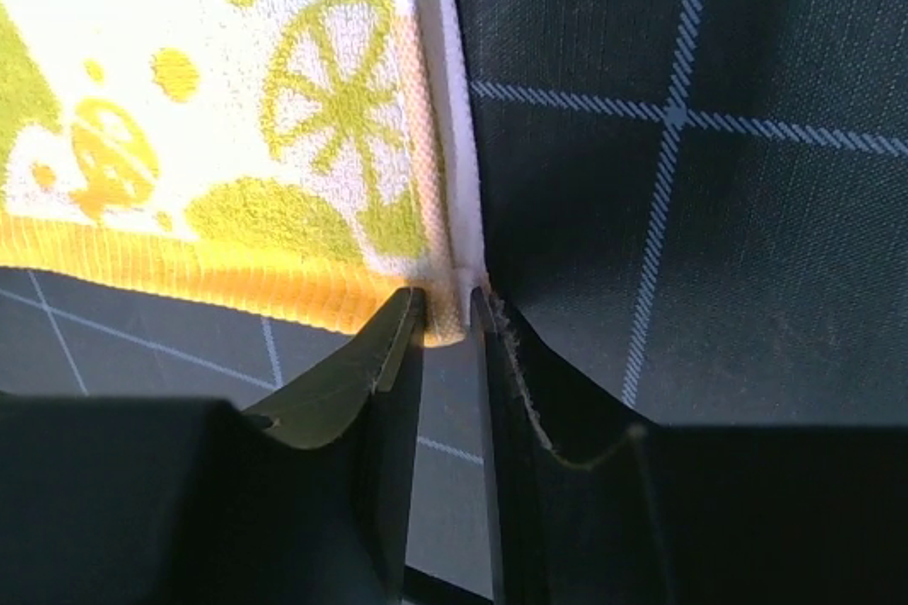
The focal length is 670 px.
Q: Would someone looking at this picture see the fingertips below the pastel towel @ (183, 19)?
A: Yes.
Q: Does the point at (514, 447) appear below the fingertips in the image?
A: Yes.
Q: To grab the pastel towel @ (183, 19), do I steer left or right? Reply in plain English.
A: From what I can see, left.
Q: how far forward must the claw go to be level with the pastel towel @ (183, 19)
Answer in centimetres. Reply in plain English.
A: 4.2 cm from the fingertips.
